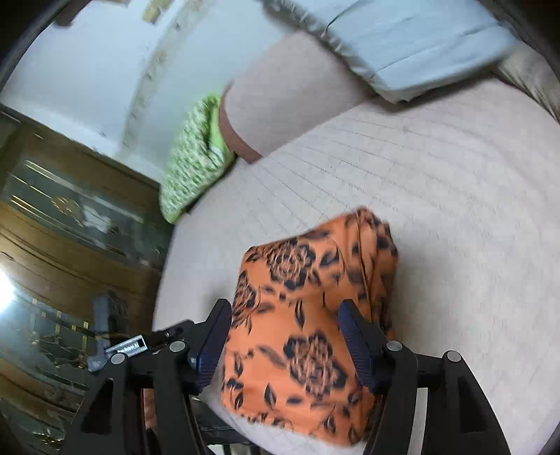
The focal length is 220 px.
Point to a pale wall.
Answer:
(88, 60)

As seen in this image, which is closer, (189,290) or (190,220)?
(189,290)

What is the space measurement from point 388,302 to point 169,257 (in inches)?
38.49

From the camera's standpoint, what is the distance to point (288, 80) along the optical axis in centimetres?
44.8

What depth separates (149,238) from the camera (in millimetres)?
1233

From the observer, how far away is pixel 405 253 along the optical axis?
0.751 ft

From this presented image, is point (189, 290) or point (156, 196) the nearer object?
point (189, 290)

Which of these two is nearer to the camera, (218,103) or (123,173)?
(218,103)

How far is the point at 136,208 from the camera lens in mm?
1181

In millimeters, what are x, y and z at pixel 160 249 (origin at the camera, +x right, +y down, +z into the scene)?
(-781, 31, 1272)

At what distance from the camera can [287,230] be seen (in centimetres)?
40.3

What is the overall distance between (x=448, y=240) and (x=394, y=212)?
0.087 metres

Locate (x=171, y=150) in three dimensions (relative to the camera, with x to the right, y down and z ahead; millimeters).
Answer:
(-457, -399, 772)

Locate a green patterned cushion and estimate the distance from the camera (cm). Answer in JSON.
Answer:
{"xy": [193, 158], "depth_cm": 68.2}

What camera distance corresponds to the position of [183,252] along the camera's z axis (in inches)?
31.20

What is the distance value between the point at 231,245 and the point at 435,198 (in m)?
0.448

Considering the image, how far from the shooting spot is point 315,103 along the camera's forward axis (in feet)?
1.559

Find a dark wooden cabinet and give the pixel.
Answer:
(70, 224)

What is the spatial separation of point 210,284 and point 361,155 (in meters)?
0.455

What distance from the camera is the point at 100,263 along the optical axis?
0.956 metres
